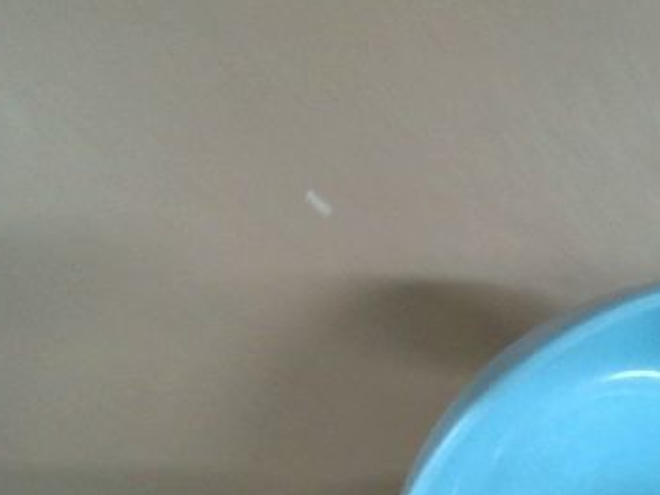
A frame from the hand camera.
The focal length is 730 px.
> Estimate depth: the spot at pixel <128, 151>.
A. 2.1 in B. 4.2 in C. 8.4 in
C.
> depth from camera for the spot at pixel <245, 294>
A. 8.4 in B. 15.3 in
A.
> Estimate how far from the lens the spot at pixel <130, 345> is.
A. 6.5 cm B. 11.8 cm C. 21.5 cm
C.
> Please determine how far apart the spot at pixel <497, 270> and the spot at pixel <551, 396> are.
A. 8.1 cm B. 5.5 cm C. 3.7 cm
B.
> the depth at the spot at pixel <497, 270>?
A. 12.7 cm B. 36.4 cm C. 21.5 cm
C.
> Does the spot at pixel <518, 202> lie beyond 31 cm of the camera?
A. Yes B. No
B.
